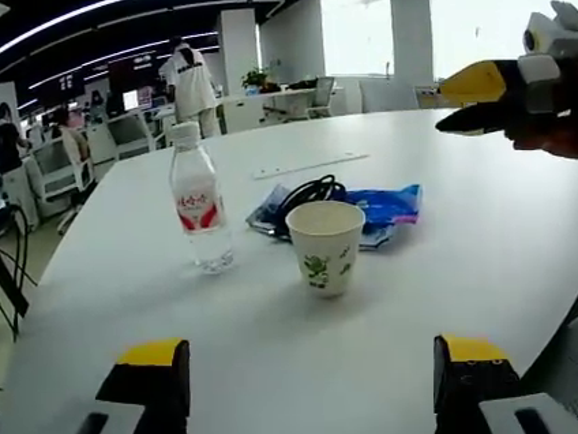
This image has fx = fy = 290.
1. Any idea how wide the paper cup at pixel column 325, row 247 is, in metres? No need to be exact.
0.06 m
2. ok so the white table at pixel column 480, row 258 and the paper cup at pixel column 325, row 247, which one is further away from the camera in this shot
the white table
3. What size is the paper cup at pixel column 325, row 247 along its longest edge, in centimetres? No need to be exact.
10 cm
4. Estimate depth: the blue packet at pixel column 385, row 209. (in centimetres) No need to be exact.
39 cm
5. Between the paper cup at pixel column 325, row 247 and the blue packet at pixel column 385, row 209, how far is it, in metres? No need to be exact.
0.17 m
